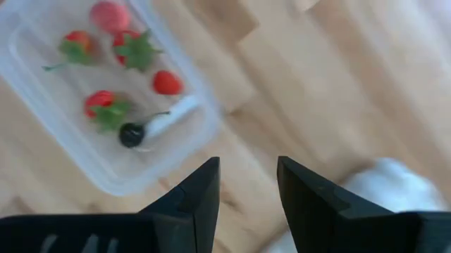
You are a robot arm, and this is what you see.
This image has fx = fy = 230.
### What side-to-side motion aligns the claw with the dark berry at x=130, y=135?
Maybe 10.5 centimetres to the left.

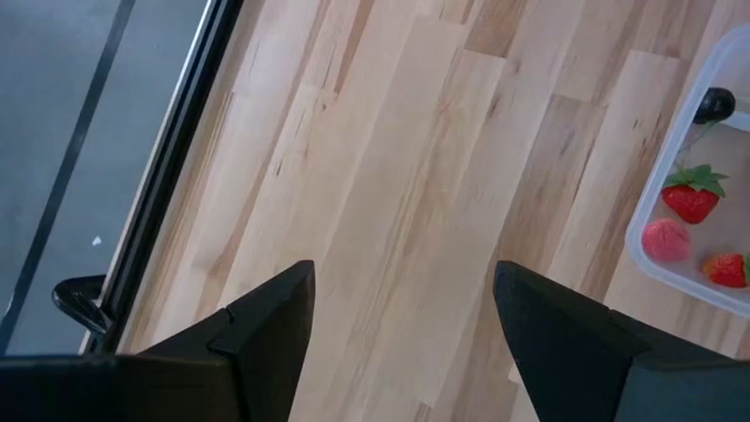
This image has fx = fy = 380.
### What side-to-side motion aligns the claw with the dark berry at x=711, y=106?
Maybe 22.4 centimetres to the right.

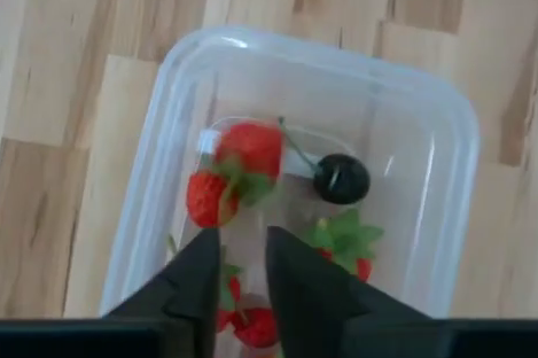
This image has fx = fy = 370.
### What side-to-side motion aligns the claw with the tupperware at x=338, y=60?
Maybe 3.6 centimetres to the right.

